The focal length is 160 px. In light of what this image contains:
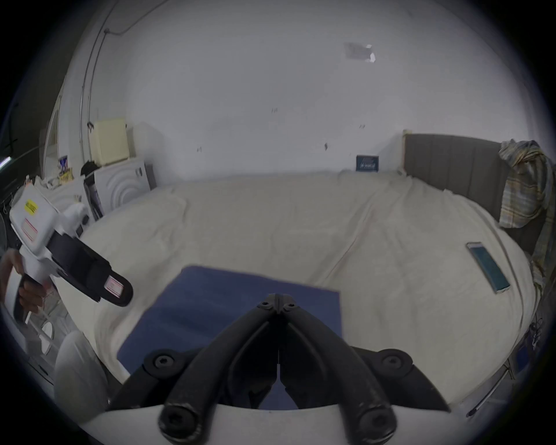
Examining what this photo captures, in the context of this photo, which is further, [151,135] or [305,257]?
[151,135]

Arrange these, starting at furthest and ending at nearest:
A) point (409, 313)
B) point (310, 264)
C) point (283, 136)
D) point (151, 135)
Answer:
point (151, 135), point (283, 136), point (310, 264), point (409, 313)

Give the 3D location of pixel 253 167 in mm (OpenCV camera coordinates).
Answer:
(-183, -415, 1177)

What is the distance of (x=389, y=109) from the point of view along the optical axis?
2.690 ft

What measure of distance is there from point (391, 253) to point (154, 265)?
477 mm

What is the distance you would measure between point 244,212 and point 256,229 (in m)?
0.121

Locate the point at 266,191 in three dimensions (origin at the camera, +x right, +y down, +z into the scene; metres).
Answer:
(-0.047, -0.127, 0.663)

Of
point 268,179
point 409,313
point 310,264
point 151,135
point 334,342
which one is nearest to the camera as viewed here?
point 334,342

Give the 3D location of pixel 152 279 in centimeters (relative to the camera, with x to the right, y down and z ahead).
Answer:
(-23.7, 10.8, 24.2)

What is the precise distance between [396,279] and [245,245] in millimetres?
287

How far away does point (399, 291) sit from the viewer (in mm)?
184

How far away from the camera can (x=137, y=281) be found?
0.769 feet

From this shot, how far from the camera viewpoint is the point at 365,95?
816 millimetres

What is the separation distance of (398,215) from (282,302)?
434 millimetres

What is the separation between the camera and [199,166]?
123.0cm

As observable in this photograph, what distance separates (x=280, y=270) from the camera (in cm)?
26.0

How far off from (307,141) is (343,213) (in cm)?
82.5

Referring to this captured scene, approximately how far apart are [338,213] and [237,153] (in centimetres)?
99.1

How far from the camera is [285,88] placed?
89.2cm

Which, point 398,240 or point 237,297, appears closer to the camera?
point 237,297

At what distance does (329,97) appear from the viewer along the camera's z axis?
2.886ft

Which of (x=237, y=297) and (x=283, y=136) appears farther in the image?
(x=283, y=136)

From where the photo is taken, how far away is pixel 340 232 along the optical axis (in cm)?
33.9
